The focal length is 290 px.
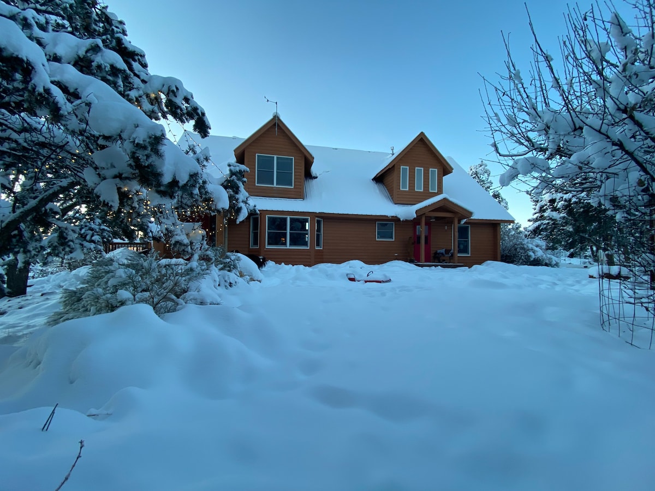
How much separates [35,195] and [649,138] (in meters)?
7.51

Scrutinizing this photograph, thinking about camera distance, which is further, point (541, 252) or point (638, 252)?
point (541, 252)

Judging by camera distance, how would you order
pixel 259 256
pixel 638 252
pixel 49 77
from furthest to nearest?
pixel 259 256 > pixel 638 252 > pixel 49 77

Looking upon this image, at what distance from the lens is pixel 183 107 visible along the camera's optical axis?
13.2 ft

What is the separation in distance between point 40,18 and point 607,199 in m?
6.45

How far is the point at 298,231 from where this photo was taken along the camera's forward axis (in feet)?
40.8

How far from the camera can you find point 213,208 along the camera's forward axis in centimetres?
496

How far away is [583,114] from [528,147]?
0.64m

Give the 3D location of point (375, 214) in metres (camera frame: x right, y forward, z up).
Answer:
(2.15, 12.94, 1.41)

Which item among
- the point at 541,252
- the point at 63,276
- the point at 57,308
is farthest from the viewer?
the point at 541,252

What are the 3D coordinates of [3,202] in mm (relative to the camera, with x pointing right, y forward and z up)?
(-5107, 4531, 684)

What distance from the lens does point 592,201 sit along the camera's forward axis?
3.10 meters

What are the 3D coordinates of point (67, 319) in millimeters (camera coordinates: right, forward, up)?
(-3116, 3451, -888)

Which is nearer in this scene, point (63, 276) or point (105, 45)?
point (105, 45)

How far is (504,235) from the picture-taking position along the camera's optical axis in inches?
696

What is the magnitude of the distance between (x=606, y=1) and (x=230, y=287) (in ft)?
19.6

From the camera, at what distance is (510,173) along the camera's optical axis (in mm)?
3090

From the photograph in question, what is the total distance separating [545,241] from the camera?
1841 cm

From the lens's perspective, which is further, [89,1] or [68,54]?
[89,1]

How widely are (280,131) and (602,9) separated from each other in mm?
11311

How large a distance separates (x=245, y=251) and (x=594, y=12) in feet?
38.2

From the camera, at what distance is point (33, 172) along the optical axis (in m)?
3.92

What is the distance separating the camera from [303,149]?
12867mm
